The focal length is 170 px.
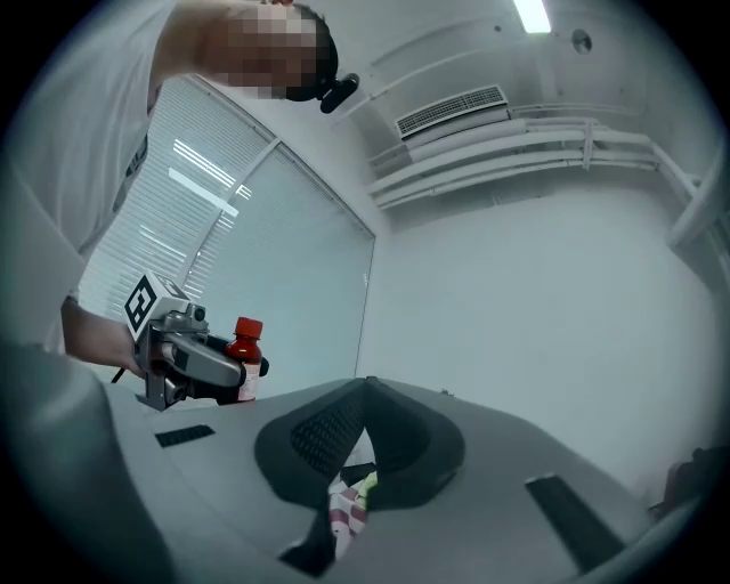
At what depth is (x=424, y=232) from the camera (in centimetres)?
159.2

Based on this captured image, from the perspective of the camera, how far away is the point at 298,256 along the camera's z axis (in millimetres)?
908

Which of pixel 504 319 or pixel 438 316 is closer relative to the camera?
pixel 504 319

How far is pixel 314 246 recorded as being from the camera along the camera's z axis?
1002 millimetres

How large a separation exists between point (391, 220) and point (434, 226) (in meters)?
0.488

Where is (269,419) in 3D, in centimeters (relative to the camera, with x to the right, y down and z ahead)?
(-3.9, 5.2, 5.5)

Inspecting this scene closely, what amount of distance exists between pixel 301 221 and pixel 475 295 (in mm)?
1260

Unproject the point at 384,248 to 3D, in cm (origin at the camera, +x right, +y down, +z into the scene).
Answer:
(18.0, -41.4, 163.2)

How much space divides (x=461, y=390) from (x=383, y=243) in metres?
1.378

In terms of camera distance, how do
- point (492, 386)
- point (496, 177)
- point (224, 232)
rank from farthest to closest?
point (496, 177) > point (492, 386) > point (224, 232)

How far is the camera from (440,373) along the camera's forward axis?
1061mm

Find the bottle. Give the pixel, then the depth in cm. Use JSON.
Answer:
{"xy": [246, 347], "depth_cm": 15.8}

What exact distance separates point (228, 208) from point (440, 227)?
161.3 centimetres

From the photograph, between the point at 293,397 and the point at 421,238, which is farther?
the point at 421,238

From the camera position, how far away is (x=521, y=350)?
823 millimetres

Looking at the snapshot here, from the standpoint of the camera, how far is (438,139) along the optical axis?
105.6 centimetres

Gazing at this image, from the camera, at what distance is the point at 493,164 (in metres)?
1.005

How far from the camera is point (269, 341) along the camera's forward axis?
735 mm
